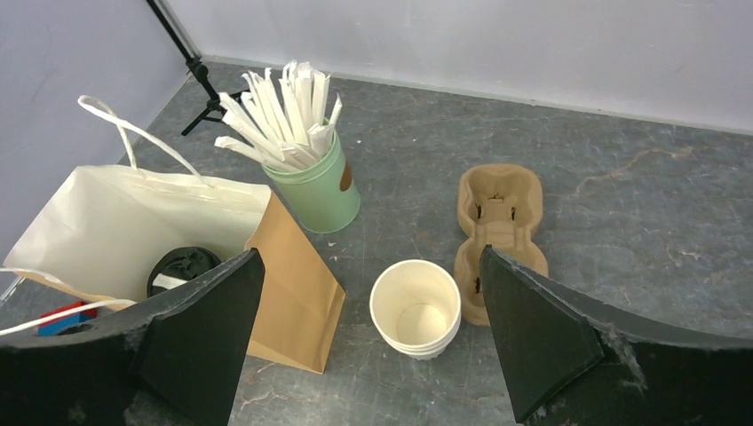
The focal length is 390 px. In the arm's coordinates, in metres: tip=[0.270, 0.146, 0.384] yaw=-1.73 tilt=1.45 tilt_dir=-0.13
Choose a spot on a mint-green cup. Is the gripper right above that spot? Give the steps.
Mint-green cup: pixel (317, 190)
Where the gripper would land: (425, 390)
Offset right in the picture ≈ -0.120 m
Offset up in the picture ≈ 0.230 m
Picture right, in the arm's axes = (cos(yaw), sin(yaw)) = (cos(-1.73), sin(-1.73)) = (-0.159, -0.987)
Picture up, in the arm's axes = (-sin(yaw), cos(yaw)) = (0.987, -0.159)
Move = offset right × picture right + offset up × picture up = -0.120 × (-0.159, -0.987) + 0.230 × (0.987, -0.159) = (0.246, 0.082) m
Goal = tip + move = (0.270, 0.146) + (0.246, 0.082) = (0.516, 0.228) m
Length of the move = √(0.246² + 0.082²) = 0.259 m
Lined up (within 0.02 m)? 0.259 ≥ 0.02, so no
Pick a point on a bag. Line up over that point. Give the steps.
Bag: pixel (123, 213)
Where the gripper would land: (425, 390)
Offset right in the picture ≈ -0.299 m
Offset up in the picture ≈ 0.151 m
Picture right, in the arm's axes = (cos(yaw), sin(yaw)) = (cos(-1.73), sin(-1.73)) = (-0.159, -0.987)
Picture up, in the arm's axes = (-sin(yaw), cos(yaw)) = (0.987, -0.159)
Move = offset right × picture right + offset up × picture up = -0.299 × (-0.159, -0.987) + 0.151 × (0.987, -0.159) = (0.197, 0.271) m
Goal = tip + move = (0.270, 0.146) + (0.197, 0.271) = (0.467, 0.417) m
Length of the move = √(0.197² + 0.271²) = 0.335 m
Lined up to begin with (within 0.02 m)? 0.335 ≥ 0.02, so no
